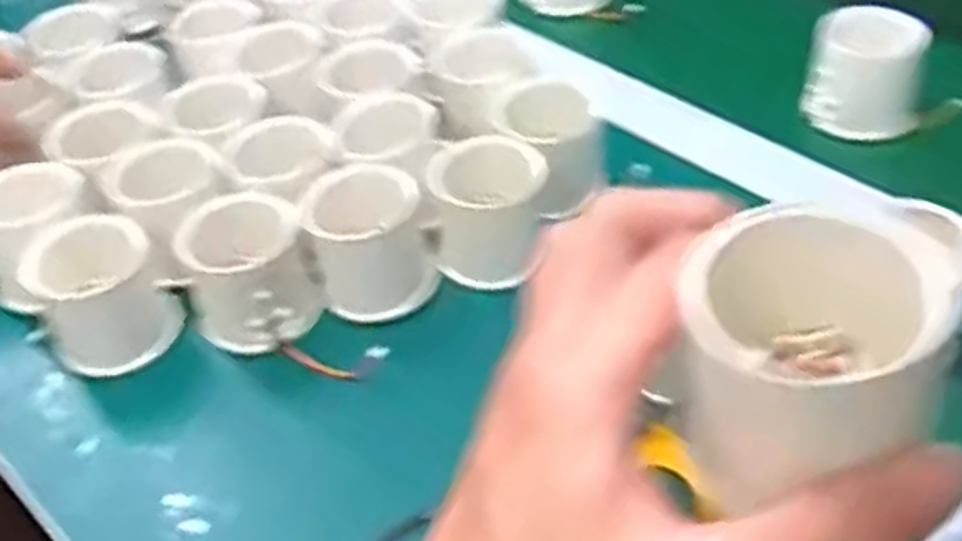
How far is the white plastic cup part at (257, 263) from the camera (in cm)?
47.7
